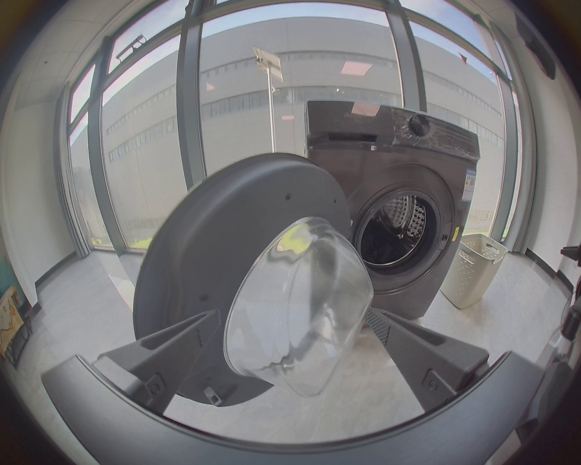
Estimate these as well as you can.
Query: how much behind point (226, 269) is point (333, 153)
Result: Around 0.213 metres deeper.
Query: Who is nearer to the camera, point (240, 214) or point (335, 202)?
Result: Point (240, 214) is in front.
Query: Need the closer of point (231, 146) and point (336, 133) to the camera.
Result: Point (336, 133) is nearer the lens.
